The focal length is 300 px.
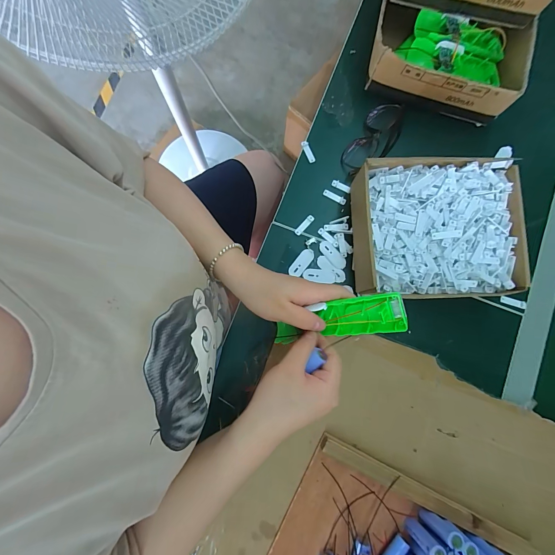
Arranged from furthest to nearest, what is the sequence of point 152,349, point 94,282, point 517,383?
point 517,383, point 152,349, point 94,282

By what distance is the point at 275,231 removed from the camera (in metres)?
0.465

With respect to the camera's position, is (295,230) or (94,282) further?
(295,230)

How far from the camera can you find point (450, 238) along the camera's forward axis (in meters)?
0.408

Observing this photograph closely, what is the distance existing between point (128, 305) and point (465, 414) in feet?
1.488

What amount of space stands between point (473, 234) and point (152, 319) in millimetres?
410

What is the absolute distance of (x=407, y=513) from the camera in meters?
0.389

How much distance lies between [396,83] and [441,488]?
1.876 feet

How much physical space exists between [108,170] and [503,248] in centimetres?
46.6

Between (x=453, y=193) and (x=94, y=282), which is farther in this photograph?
(x=453, y=193)

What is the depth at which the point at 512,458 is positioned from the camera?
1.341ft

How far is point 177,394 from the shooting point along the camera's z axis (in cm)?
25.1

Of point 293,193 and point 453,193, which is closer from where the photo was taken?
point 453,193

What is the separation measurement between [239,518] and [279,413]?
22.6cm

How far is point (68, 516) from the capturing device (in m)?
0.171

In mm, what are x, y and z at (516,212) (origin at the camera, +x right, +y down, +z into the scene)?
(318, -87, 399)

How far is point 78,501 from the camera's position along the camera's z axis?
17.6 cm

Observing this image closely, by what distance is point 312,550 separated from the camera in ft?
1.245

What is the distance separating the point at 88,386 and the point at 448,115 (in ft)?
1.908

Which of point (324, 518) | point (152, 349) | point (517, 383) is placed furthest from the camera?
point (517, 383)

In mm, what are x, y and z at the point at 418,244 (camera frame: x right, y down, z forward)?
(199, -47, 422)

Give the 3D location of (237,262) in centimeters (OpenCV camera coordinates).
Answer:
(-4.8, -1.8, 35.7)

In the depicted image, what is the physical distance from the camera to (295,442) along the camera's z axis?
411mm
